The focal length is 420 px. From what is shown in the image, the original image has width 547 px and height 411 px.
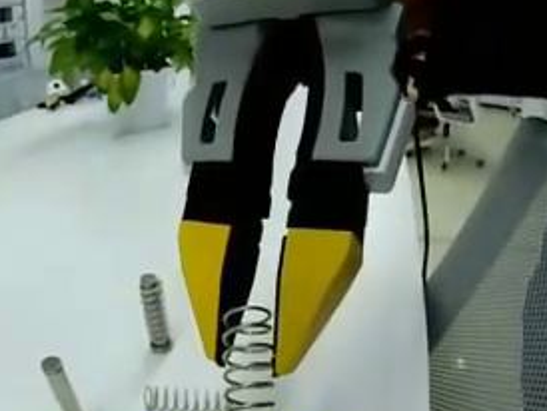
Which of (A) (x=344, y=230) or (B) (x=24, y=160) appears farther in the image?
(B) (x=24, y=160)

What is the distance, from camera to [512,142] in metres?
0.283

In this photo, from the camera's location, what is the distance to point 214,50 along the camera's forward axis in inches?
6.37

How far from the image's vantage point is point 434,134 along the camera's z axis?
315.1 cm

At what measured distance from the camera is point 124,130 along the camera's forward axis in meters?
0.815

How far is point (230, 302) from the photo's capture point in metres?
0.138

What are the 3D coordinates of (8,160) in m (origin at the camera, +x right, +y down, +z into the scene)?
(-0.523, -0.096, 0.718)

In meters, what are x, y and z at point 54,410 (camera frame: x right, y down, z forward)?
(-0.136, 0.126, 0.214)

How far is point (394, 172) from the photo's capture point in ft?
0.432

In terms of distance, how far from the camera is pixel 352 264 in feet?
0.415

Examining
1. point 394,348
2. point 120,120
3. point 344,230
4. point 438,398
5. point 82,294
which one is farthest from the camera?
point 120,120

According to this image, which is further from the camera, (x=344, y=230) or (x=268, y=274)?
(x=268, y=274)

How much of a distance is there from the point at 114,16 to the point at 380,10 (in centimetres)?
68.3

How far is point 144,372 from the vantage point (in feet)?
0.825

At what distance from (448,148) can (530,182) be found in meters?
3.007

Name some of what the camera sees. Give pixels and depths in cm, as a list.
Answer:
- loose spring [178,402]: 22.9 cm

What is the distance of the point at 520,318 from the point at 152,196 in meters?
0.432

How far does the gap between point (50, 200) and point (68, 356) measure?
1.060 feet
